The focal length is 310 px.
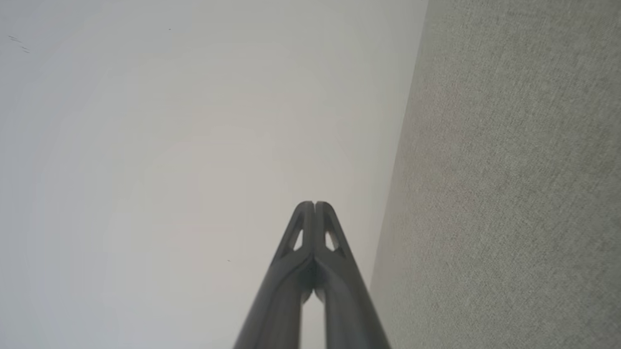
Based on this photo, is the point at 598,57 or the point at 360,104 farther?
the point at 360,104

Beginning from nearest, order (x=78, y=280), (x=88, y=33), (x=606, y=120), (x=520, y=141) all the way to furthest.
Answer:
(x=606, y=120) → (x=520, y=141) → (x=88, y=33) → (x=78, y=280)

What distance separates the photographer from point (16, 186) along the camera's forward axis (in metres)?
0.557

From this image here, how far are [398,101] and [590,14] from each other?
0.460 metres

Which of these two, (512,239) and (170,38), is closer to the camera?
(512,239)

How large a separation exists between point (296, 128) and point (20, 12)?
0.455 metres

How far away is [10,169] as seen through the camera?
54.3 centimetres

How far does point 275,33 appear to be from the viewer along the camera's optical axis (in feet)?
1.662

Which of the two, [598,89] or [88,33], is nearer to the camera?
[598,89]

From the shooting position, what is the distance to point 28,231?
599 mm

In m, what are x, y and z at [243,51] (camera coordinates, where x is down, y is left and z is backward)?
(-0.205, 0.111, -0.515)

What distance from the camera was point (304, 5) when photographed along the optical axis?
19.36 inches

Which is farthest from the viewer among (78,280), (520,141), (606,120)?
(78,280)

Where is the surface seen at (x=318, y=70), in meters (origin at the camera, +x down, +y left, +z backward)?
(-0.179, -0.013, -0.533)

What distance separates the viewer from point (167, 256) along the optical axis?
65.5cm

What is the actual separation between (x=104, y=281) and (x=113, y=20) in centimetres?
53.0

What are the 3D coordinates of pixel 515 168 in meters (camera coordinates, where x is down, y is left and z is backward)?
(-0.003, -0.116, -0.172)

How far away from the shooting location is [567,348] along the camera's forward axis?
0.139 meters

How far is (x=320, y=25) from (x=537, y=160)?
1.418 ft

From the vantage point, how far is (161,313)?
0.720m

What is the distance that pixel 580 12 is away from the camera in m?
0.133

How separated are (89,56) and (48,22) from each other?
69mm

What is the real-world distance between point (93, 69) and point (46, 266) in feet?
1.461
